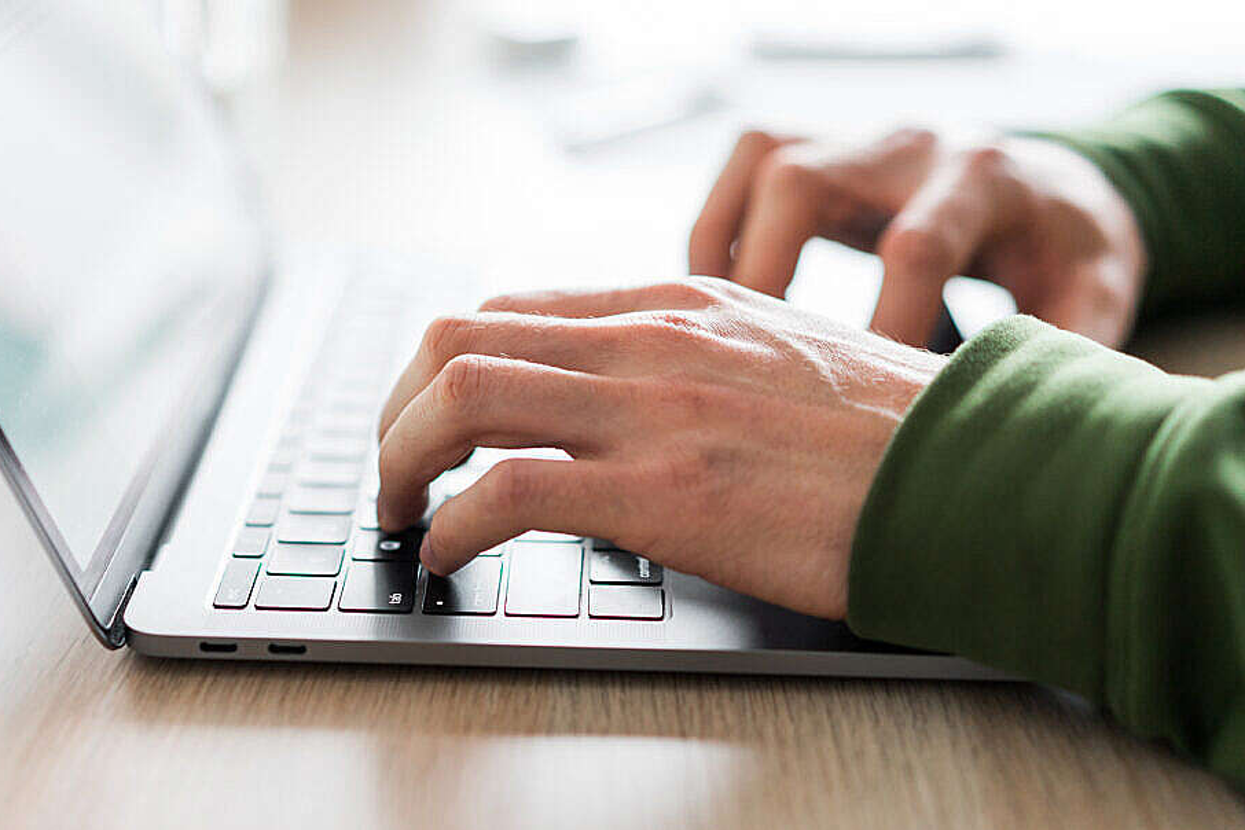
Would you say the laptop keyboard is behind the spot at (755, 184), depth-wise, from the camera's view?
Answer:
No
depth of the spot at (815, 812)
Answer:
0.386 m
What's the depth of the spot at (1126, 491) in this frame?
Answer:
0.385 m
Please tell me the depth of the spot at (745, 184) as seen from the camera.
Answer:
0.563 m
What is the Euclidean distance between the spot at (815, 812) and the laptop keyboard located at (367, 561)?
Answer:
0.126 m
